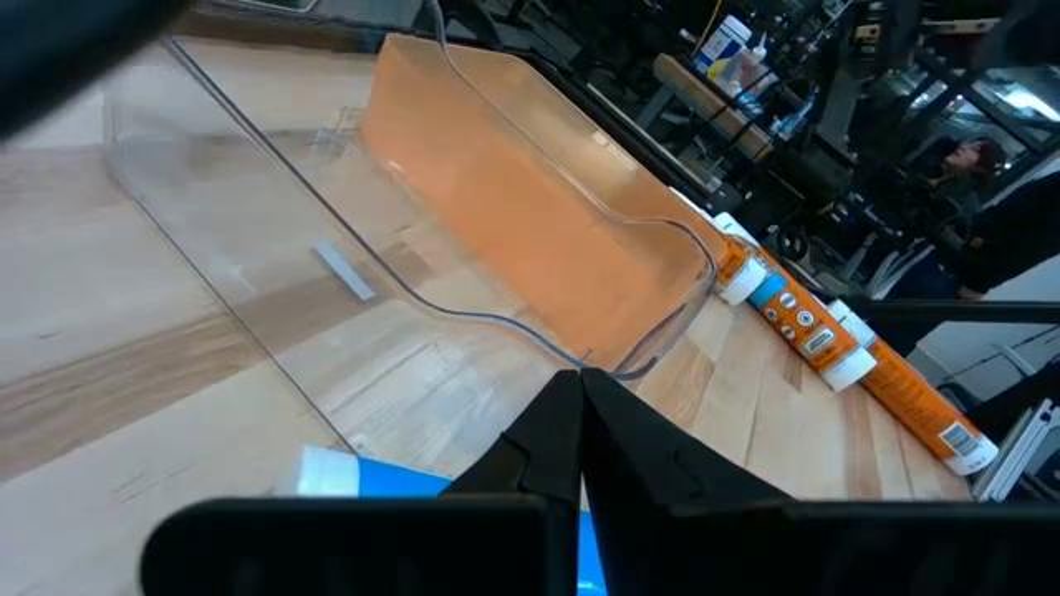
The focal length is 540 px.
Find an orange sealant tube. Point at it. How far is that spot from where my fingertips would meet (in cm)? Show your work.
Where the fingertips would meet: at (584, 395), depth ≈ 11.0 cm
Orange sealant tube: at (896, 383), depth ≈ 60.5 cm
Forward = object depth - fingertip depth = 60.5 - 11.0 = 49.5 cm
Right of the fingertips ≈ 40.3 cm
Down from the fingertips ≈ 7.3 cm
Distance = sqrt(forward^2 + right^2 + down^2) = sqrt(49.5^2 + 40.3^2 + 7.3^2) = 64.2 cm
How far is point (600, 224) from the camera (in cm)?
31.9
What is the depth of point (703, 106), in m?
1.752
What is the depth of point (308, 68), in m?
0.396
